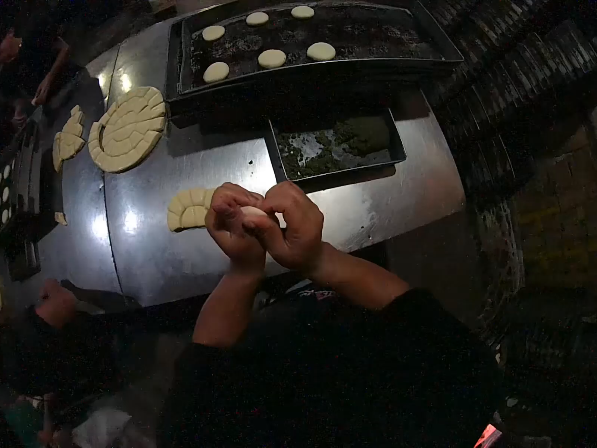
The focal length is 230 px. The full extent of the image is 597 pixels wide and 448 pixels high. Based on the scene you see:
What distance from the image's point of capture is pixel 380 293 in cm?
36.9

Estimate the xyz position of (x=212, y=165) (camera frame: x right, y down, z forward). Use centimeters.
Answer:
(-24.4, -16.6, 60.4)

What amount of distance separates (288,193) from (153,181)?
54.9 centimetres

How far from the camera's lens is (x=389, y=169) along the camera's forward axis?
0.672m

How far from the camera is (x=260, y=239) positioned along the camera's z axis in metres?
0.246

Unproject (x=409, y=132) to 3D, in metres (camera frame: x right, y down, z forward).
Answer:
(0.388, -0.317, 0.687)

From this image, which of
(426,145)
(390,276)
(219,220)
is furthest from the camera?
(426,145)

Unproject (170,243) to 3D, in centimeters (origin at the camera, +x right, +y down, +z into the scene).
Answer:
(-36.0, 5.5, 57.0)

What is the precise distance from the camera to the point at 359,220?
64.8 centimetres

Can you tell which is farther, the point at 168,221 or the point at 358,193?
the point at 358,193

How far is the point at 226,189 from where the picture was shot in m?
0.246

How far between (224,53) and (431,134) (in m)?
0.742

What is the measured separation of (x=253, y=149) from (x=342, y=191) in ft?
0.926

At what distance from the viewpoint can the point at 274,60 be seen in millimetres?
458

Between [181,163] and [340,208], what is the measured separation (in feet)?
1.572

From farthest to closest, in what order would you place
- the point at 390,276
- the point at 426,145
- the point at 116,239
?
the point at 426,145 → the point at 116,239 → the point at 390,276

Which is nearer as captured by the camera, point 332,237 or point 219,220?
point 219,220

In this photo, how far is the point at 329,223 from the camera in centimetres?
62.7

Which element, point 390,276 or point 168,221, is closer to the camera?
point 390,276

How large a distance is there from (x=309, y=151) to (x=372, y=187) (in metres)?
0.214

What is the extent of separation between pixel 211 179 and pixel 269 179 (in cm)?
16.3

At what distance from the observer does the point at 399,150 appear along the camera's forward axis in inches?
24.47

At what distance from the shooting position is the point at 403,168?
0.672 meters
